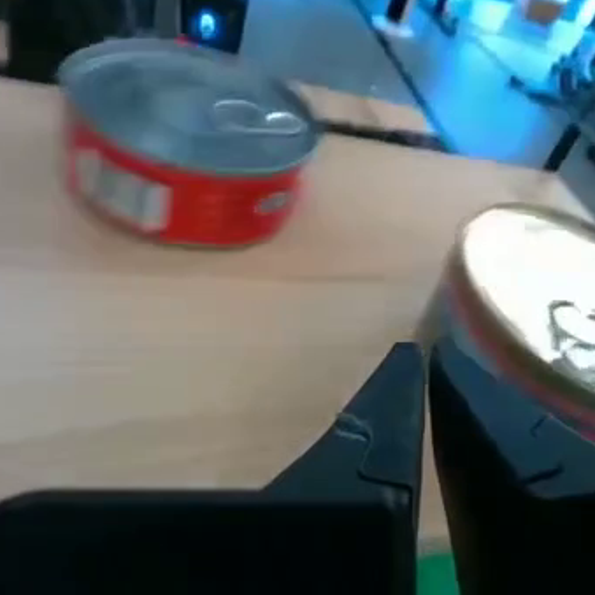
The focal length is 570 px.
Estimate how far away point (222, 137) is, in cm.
18.5
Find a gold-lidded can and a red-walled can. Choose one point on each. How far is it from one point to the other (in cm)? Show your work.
Gold-lidded can: at (580, 343), depth ≈ 15.4 cm
Red-walled can: at (183, 164), depth ≈ 16.6 cm
Offset across the image ≈ 12.2 cm
Depth offset = 16.6 - 15.4 = 1.2 cm
Distance = √(offset across the image² + depth offset²) = √(12.2² + 1.2²) = 12.3 cm
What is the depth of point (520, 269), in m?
0.170
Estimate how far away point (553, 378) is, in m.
0.142
